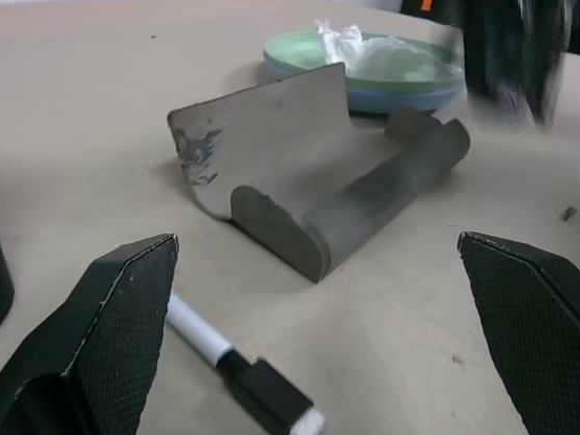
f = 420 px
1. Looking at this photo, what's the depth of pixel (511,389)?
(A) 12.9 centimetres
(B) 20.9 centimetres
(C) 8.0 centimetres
C
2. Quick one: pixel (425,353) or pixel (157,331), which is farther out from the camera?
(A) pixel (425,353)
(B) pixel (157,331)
A
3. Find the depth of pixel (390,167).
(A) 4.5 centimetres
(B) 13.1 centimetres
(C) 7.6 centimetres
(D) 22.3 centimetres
D
